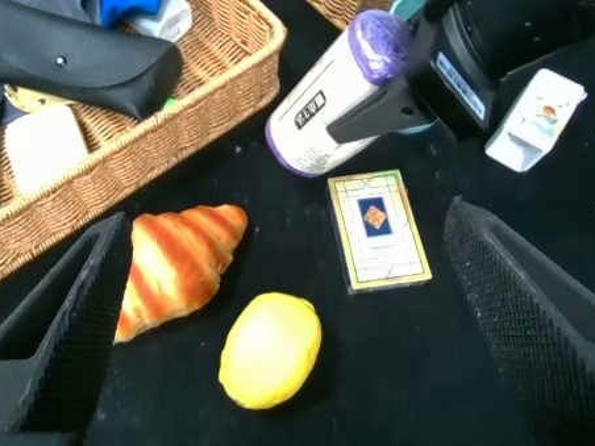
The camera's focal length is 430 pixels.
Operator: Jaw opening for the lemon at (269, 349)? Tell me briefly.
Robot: Roughly 59 millimeters.
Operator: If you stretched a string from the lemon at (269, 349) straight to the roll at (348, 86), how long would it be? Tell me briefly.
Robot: Close to 168 millimeters.
